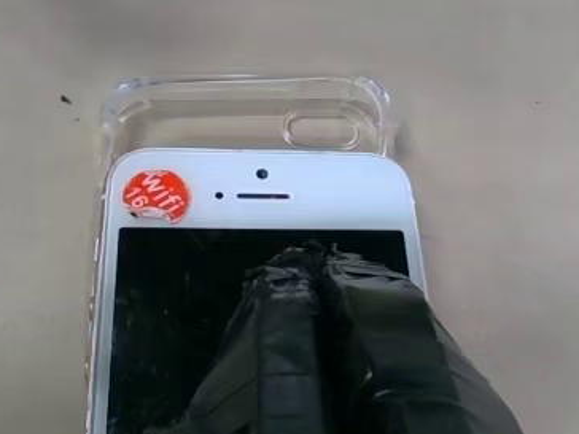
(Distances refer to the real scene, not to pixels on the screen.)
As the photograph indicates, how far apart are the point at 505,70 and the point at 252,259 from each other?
7.6cm

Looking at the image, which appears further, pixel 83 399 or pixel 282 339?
pixel 83 399

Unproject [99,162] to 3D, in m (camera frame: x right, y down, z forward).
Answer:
(-0.038, -0.011, 0.124)

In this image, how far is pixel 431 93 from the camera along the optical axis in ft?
0.457

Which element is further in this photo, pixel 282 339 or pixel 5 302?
pixel 5 302

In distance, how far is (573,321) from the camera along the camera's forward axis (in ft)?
0.402

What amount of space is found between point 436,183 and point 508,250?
19 millimetres

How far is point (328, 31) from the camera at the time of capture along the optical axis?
142 mm

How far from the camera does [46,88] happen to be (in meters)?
0.128

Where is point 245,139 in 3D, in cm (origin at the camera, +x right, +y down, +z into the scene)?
(-0.9, -1.6, 13.0)

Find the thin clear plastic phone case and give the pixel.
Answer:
(236, 107)

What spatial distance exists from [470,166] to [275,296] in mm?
70

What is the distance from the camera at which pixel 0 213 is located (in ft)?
0.382

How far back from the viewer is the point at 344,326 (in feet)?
0.233

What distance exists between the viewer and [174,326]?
104mm

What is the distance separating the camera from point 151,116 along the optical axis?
0.129 meters

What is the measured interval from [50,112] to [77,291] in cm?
3.9
